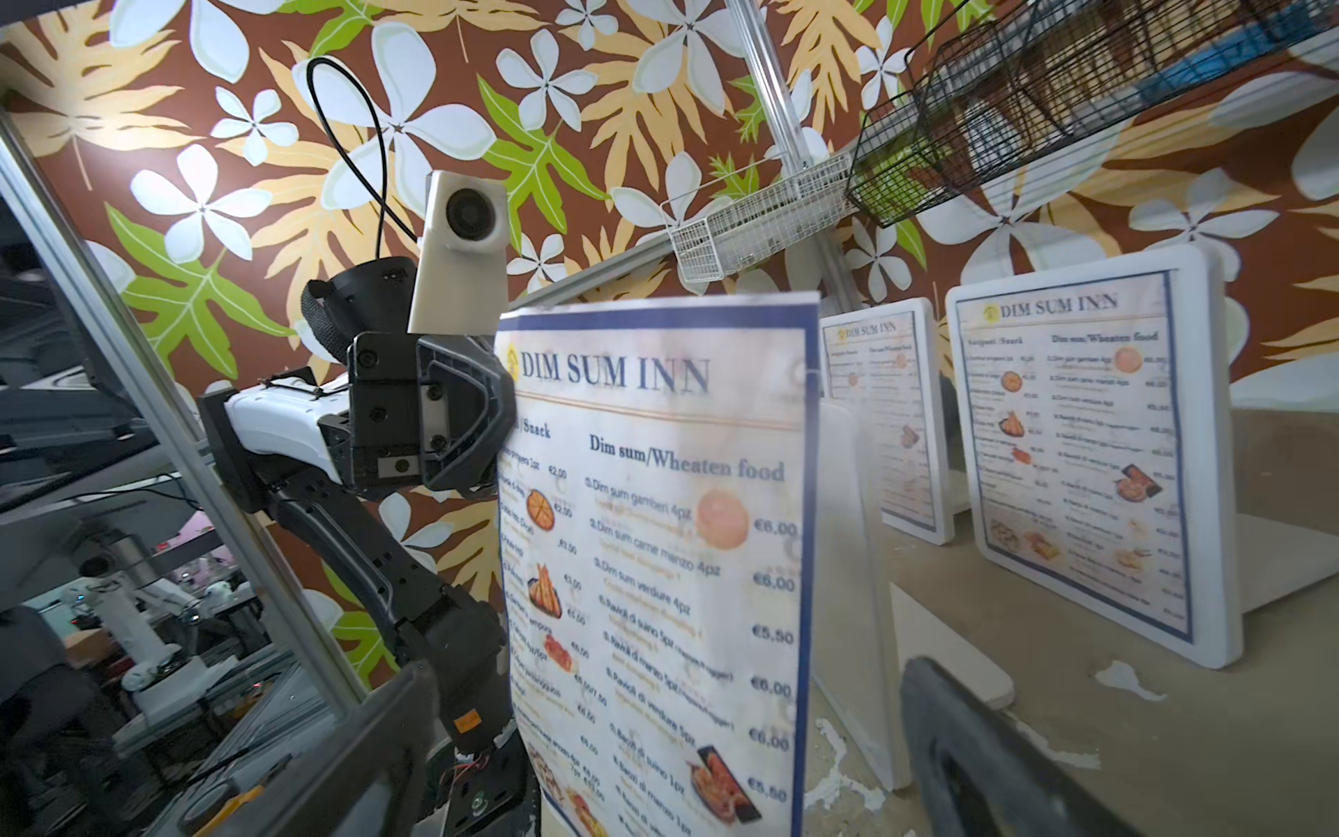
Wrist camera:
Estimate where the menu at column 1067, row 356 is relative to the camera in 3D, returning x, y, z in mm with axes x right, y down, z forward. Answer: (257, -37, 301)
